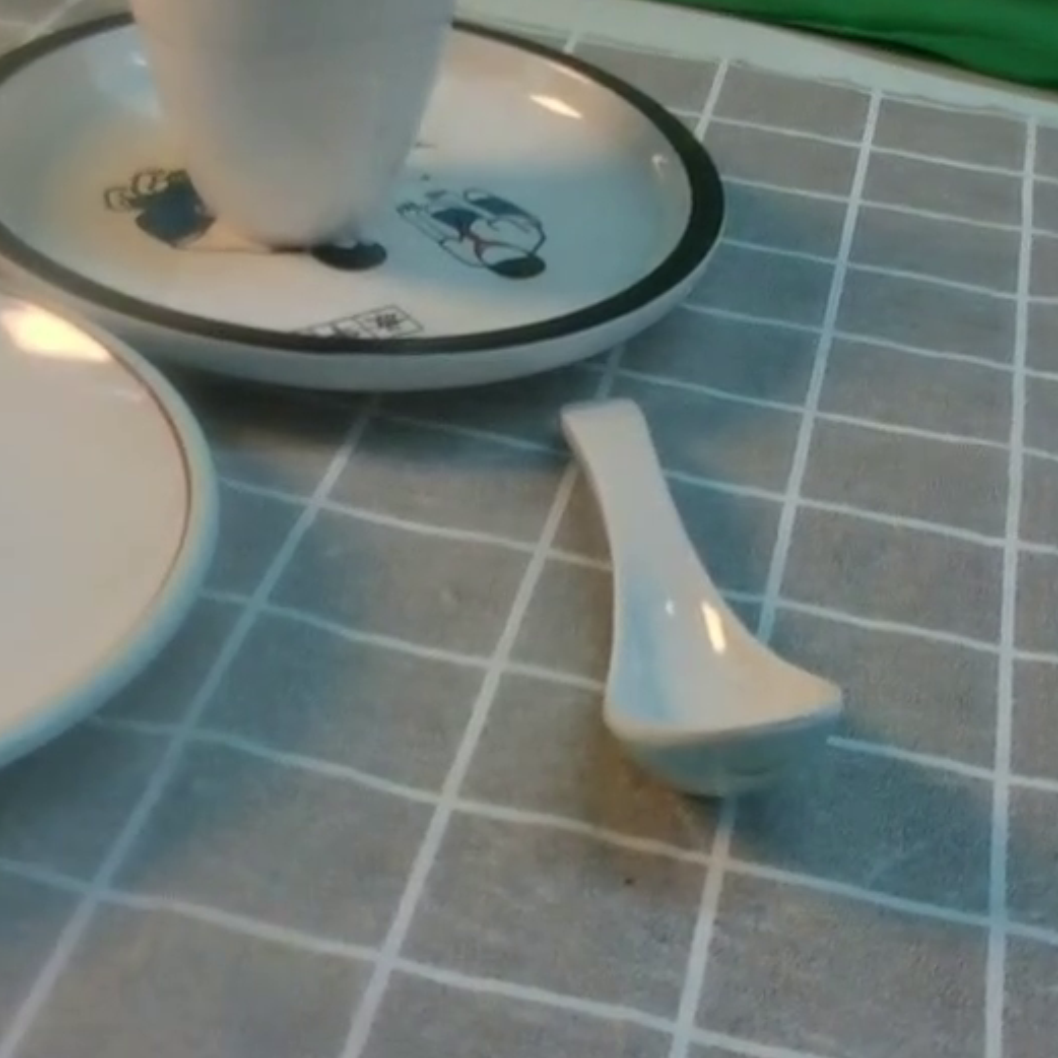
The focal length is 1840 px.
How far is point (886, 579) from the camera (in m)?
0.39
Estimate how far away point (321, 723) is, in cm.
33.1
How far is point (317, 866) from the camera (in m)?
0.30
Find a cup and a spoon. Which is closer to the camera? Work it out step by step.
Cup: at (293, 68), depth ≈ 40.7 cm
Spoon: at (717, 738), depth ≈ 29.5 cm
Compare the depths: 29.5 < 40.7
Closer: spoon
